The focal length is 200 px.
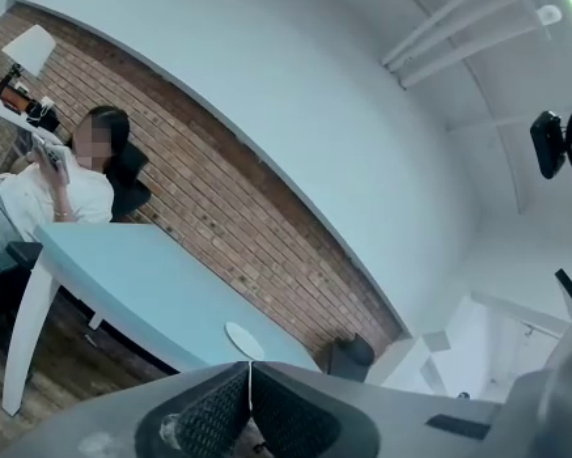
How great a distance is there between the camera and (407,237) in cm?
142.7

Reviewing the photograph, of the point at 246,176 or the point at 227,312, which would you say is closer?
the point at 227,312

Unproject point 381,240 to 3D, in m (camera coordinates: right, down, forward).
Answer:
(0.646, 0.060, 1.325)

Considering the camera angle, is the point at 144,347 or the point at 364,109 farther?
the point at 364,109

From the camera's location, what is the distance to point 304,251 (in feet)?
4.144

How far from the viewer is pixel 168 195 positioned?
37.72 inches

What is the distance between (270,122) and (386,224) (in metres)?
0.969

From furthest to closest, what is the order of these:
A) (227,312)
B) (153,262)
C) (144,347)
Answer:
(227,312) → (153,262) → (144,347)

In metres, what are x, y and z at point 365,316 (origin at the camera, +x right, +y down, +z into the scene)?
(0.667, 0.675, 1.491)

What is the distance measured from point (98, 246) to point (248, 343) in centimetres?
48.9

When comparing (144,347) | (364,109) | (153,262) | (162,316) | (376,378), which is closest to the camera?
(144,347)

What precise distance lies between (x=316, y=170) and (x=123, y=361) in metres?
1.553

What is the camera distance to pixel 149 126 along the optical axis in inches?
35.81

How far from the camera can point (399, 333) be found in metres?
1.687

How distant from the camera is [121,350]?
0.764 m

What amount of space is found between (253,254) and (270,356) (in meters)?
0.635

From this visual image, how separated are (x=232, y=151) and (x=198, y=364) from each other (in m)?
1.071

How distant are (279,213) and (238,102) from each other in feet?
2.138

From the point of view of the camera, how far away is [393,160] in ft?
4.446

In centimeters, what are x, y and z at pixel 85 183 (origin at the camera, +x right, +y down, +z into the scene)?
(-69.4, -20.1, 49.6)

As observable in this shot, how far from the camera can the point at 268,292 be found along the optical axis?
3.871 feet

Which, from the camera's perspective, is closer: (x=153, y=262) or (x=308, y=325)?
(x=153, y=262)

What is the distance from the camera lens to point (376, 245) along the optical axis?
1.308 meters
